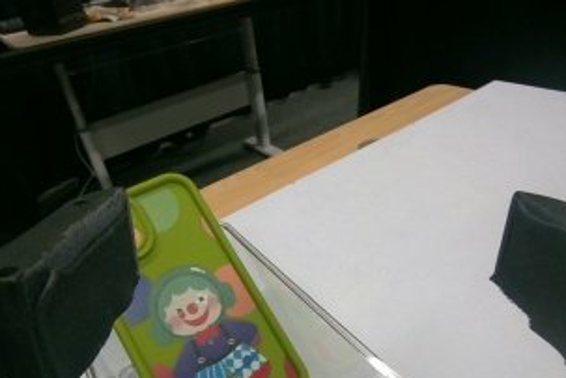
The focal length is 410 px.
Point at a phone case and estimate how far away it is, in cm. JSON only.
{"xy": [213, 358], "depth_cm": 21.1}
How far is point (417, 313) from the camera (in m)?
0.27
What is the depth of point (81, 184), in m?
1.78
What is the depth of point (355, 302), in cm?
28.4
